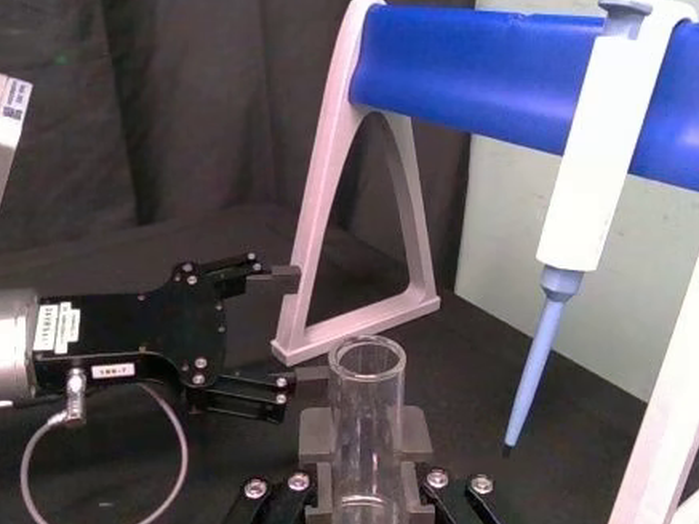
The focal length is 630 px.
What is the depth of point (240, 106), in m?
0.805
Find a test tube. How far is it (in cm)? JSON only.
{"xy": [368, 363], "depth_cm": 14.5}
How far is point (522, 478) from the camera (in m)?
0.395
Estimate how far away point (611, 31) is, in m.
0.263
